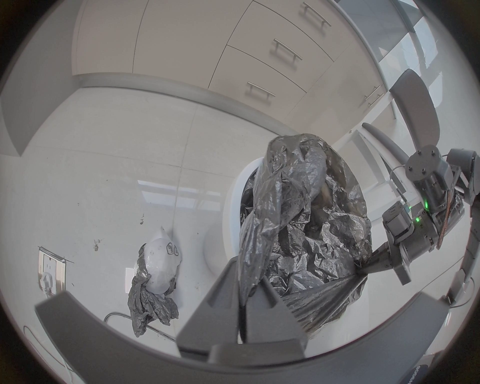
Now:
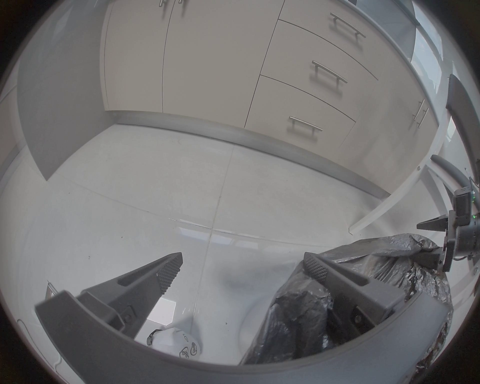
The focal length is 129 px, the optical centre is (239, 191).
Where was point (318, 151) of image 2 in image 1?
[271, 113]
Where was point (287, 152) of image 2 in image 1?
[245, 112]
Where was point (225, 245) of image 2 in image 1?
[192, 177]
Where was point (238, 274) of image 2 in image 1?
[203, 197]
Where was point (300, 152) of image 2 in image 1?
[256, 113]
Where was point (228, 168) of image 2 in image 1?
[192, 123]
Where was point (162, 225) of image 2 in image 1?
[141, 166]
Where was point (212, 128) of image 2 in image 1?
[178, 88]
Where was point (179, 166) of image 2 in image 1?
[149, 120]
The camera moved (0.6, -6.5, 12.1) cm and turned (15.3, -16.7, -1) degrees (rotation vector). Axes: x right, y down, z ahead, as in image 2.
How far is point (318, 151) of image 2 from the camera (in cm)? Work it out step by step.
Match in image 1: (271, 113)
Lens distortion: too large to triangulate
Estimated depth ≈ 54.4 cm
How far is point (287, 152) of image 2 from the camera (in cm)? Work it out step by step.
Match in image 1: (245, 112)
Lens distortion: too large to triangulate
Estimated depth ≈ 63.0 cm
